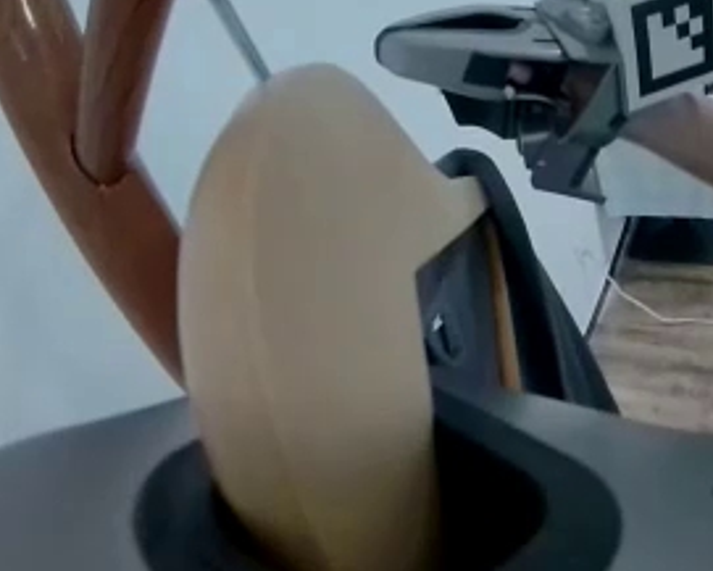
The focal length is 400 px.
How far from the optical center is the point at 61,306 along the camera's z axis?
37.9 centimetres

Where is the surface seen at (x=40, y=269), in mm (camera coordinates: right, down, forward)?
(-327, 1, 357)

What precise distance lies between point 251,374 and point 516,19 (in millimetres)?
353

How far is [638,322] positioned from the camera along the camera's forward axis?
1.29 m

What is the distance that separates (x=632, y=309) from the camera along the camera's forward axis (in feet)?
4.34

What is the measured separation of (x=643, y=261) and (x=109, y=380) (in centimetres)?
173.5

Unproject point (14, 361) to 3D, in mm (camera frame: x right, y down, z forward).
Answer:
(-354, 101, 355)

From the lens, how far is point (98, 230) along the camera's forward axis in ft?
0.34

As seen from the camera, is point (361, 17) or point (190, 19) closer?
point (190, 19)

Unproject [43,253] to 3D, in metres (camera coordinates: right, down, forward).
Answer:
(-0.325, -0.016, 0.356)

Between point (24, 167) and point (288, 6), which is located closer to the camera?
point (24, 167)

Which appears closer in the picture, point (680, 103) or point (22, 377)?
point (680, 103)

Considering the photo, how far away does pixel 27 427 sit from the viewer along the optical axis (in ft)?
1.22

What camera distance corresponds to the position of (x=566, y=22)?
0.817 ft

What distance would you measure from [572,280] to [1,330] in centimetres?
129.5

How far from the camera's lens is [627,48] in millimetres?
225

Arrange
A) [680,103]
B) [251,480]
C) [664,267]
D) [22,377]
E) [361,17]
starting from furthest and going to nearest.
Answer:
[664,267] > [361,17] > [22,377] > [680,103] > [251,480]

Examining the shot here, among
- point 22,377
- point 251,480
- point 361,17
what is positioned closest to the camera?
point 251,480

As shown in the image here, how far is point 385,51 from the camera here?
297mm

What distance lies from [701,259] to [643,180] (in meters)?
0.53

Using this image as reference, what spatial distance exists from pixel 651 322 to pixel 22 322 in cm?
167.3

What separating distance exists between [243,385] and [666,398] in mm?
1501

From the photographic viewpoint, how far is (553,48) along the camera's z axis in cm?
25.6
